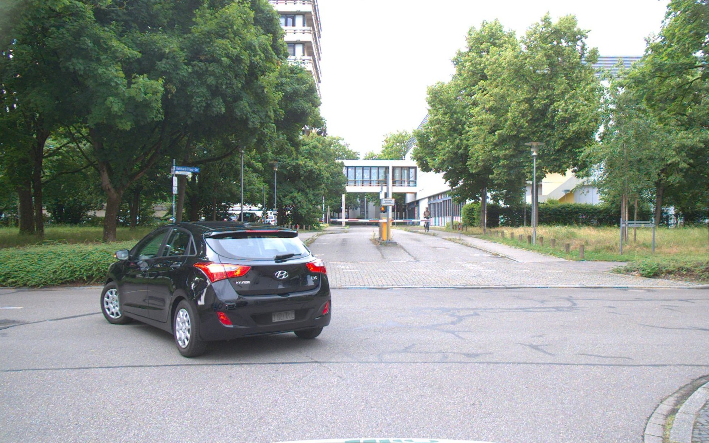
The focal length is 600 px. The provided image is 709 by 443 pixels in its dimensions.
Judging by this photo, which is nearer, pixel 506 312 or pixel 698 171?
pixel 506 312

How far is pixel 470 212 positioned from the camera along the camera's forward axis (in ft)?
166

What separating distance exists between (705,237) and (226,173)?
30362 millimetres

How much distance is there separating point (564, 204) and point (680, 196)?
7.84 meters

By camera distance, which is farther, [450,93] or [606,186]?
[450,93]

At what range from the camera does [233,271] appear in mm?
6350

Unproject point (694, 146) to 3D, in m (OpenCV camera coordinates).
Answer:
(17.85, -3.61, 31.82)

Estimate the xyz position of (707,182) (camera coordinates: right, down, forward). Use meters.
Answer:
(19.79, -1.92, 33.95)

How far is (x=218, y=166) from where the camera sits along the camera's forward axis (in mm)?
38664

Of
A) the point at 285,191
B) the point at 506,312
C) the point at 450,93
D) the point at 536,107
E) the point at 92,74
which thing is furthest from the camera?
the point at 285,191

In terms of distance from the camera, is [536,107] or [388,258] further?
[536,107]

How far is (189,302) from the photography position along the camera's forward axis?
6.88 metres

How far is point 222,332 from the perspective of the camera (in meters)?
6.07

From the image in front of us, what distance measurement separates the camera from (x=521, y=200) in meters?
44.8

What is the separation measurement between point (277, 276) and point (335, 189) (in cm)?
4884

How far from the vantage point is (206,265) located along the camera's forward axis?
6.46 metres

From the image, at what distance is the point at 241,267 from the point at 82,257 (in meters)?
9.67

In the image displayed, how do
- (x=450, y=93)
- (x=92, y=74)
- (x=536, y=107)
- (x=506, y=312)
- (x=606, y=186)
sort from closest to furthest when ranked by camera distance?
(x=506, y=312) → (x=92, y=74) → (x=606, y=186) → (x=536, y=107) → (x=450, y=93)

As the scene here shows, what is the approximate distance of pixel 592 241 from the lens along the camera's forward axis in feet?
80.9

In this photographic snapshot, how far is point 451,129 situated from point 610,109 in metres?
17.0

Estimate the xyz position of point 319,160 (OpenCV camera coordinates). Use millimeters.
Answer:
(-3722, -5013, 54875)

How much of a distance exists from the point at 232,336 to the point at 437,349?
2.44m

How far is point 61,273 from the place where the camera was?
13.9 meters
